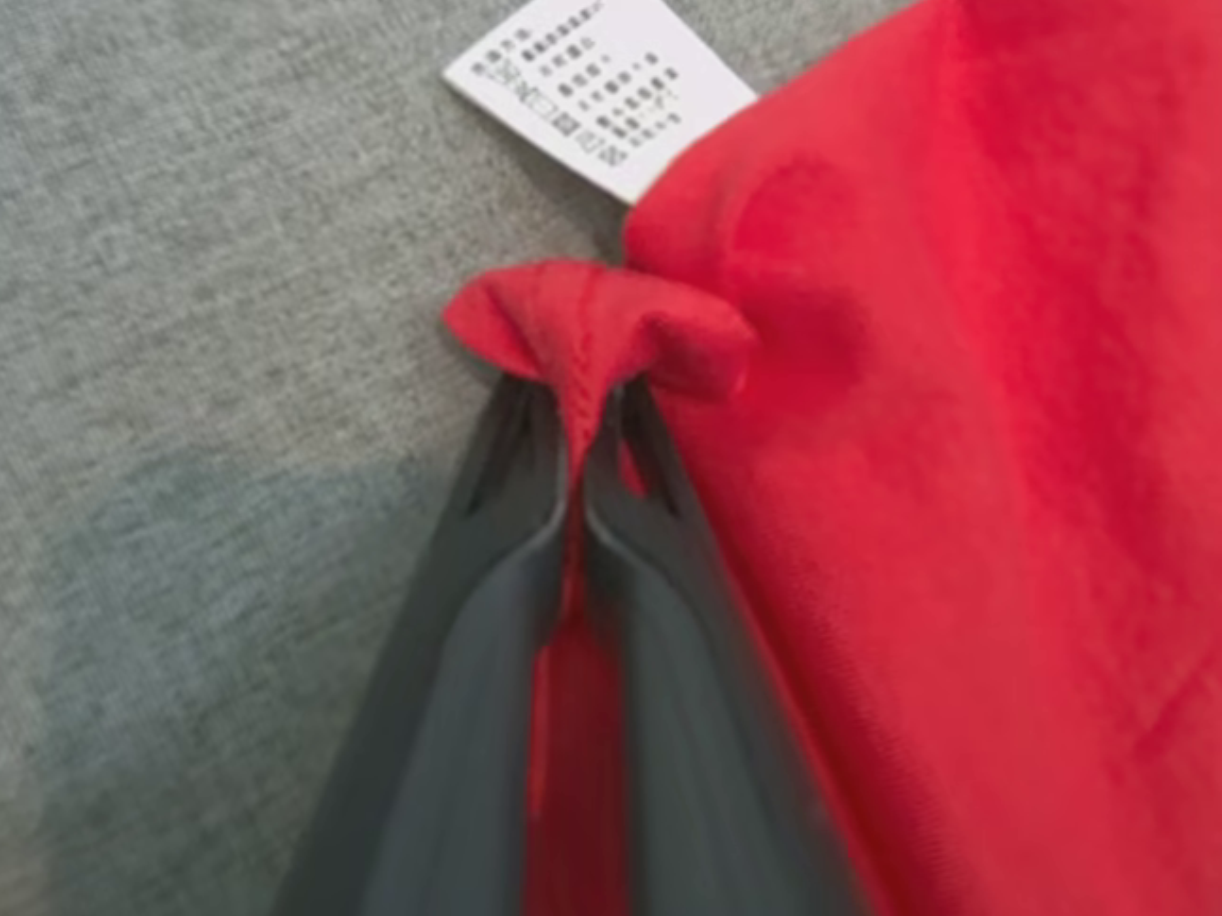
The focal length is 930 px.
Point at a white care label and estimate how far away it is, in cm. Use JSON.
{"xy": [599, 72], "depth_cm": 10.3}
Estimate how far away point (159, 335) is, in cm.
8.9
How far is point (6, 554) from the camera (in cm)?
8.2
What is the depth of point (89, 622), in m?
0.083
